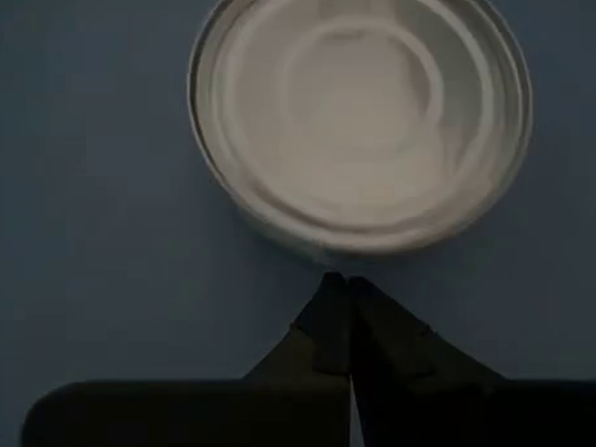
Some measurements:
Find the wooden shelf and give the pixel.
I don't see a wooden shelf.
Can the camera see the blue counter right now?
yes
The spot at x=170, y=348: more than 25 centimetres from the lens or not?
no
